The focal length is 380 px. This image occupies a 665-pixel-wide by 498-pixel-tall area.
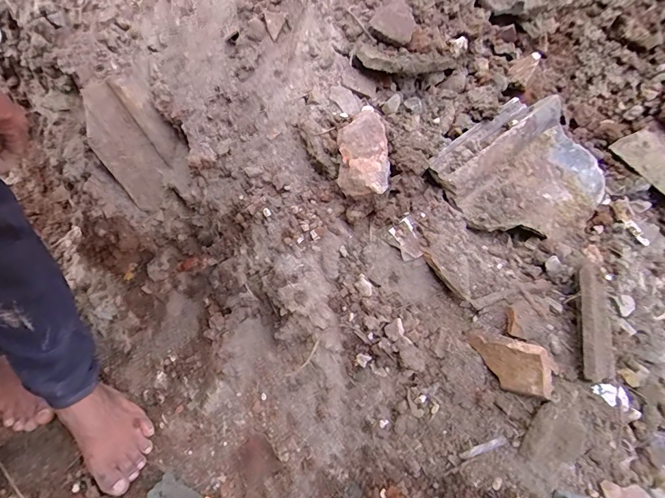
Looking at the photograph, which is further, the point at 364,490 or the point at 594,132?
the point at 594,132

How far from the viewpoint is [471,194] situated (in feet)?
1.82

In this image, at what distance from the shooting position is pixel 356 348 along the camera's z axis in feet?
1.72

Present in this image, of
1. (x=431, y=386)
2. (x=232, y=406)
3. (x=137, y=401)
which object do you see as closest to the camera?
(x=431, y=386)

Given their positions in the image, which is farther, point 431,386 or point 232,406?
point 232,406

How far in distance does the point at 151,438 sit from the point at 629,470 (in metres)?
0.66

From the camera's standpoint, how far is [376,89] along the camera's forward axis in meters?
0.52

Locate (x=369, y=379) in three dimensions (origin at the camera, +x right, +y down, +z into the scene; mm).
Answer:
(51, 178, 522)

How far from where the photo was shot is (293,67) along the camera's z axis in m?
0.51

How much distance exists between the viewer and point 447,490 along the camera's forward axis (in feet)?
1.64

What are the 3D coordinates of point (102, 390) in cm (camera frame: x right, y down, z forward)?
(-36.8, 22.7, 61.7)

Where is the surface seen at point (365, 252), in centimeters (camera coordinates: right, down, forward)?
(4.4, 0.5, 51.5)

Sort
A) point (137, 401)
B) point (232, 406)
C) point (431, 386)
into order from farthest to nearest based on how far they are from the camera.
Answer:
1. point (137, 401)
2. point (232, 406)
3. point (431, 386)

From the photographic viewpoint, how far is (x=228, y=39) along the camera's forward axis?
0.51 metres

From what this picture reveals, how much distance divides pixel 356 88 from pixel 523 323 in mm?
375

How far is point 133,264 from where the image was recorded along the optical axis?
62.7 cm

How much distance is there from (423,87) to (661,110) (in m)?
0.42

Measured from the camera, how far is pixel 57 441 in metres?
0.61

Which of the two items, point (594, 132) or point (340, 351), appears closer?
point (340, 351)

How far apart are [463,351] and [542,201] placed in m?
0.25

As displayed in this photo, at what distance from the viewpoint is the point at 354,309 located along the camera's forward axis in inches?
20.03

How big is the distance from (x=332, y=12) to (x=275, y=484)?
636 mm

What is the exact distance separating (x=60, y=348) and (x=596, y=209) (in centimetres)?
82.9
